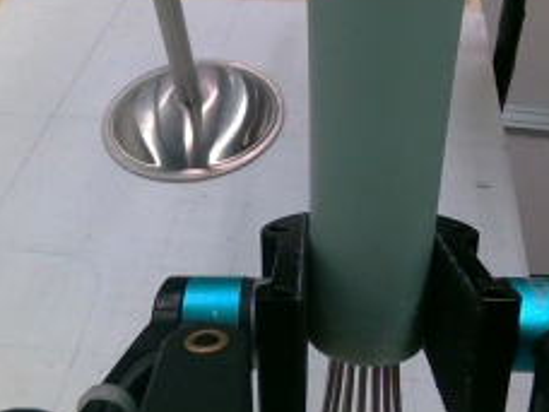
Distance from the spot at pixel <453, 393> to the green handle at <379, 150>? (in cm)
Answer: The distance is about 4.0 cm.
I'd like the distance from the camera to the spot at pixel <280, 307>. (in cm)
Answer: That's 7.5 cm.
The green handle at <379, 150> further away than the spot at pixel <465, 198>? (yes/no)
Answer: No.
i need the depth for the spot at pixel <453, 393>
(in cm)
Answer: Somewhere near 8.0 cm.
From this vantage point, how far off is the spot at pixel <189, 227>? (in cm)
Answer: About 37.1 cm.
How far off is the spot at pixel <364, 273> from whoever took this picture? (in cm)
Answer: Roughly 8.5 cm.
